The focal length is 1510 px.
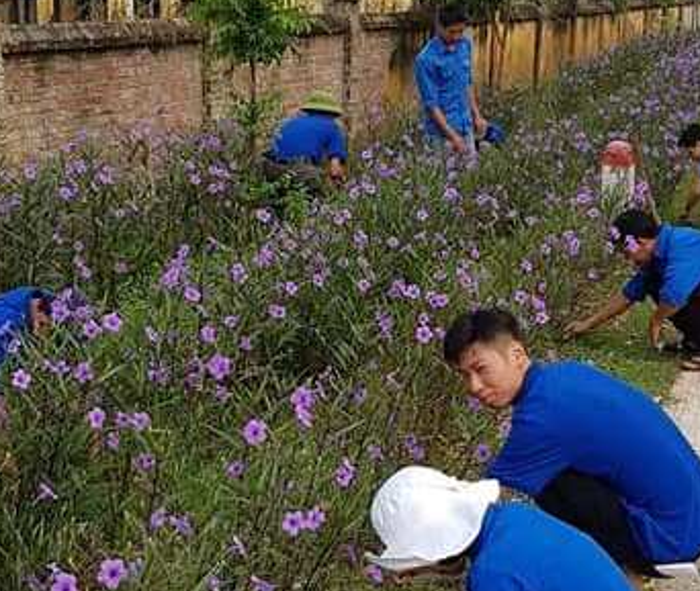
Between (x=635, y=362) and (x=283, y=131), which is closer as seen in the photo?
(x=635, y=362)

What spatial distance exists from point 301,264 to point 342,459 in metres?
2.03

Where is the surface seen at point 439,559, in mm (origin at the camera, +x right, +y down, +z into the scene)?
(193, 571, 3233)

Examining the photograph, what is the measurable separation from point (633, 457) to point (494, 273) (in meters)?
2.52

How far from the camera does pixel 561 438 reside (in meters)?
4.35

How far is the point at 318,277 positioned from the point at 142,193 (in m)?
2.66

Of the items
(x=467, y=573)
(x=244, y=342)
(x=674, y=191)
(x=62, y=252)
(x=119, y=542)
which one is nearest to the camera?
(x=467, y=573)

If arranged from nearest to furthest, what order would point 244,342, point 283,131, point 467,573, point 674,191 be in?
point 467,573 < point 244,342 < point 283,131 < point 674,191

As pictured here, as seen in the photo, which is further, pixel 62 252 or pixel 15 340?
pixel 62 252

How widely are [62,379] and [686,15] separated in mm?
44242

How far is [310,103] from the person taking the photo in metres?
9.91

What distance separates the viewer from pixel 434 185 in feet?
26.1

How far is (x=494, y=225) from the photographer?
8.50 meters

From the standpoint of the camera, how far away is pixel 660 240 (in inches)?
292

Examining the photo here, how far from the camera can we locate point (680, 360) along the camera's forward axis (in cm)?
783

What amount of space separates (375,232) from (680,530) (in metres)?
2.79

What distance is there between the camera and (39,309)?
5.17m

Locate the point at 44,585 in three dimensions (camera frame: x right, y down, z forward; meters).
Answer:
(-0.76, 0.72, 3.68)

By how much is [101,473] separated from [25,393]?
1.02 ft

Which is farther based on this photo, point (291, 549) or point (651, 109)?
point (651, 109)

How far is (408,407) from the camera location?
17.0 ft

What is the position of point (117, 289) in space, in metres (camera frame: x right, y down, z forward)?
(-1.10, -0.03, 7.16)

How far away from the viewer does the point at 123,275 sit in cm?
743
